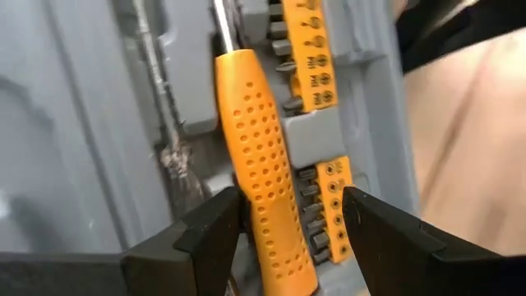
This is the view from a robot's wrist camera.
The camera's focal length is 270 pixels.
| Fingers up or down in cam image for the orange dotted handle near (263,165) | up |
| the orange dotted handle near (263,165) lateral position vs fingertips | 0.4 inches left |
